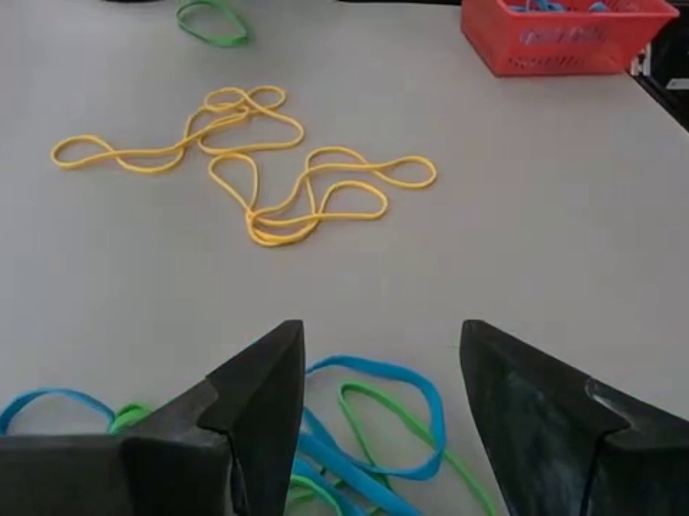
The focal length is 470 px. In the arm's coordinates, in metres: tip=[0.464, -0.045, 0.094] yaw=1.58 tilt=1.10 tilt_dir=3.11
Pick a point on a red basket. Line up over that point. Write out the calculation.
Red basket: at (576, 42)
Where the gripper would land: (349, 469)
Offset right in the picture ≈ 0.188 m
Offset up in the picture ≈ 0.329 m
Picture right, in the arm's axes = (cos(yaw), sin(yaw)) = (cos(1.58), sin(1.58)) = (-0.009, 1.000)
Picture up, in the arm's axes = (-sin(yaw), cos(yaw)) = (-1.000, -0.009)
Move = offset right · picture right + offset up · picture up = 0.188 · (-0.009, 1.000) + 0.329 · (-1.000, -0.009) = (-0.331, 0.185) m
Goal = tip + move = (0.464, -0.045) + (-0.331, 0.185) = (0.133, 0.140) m
Distance to move = √((-0.331)² + 0.185²) = 0.379 m
Lined up before the move (within 0.02 m)? 0.379 ≥ 0.02, so no
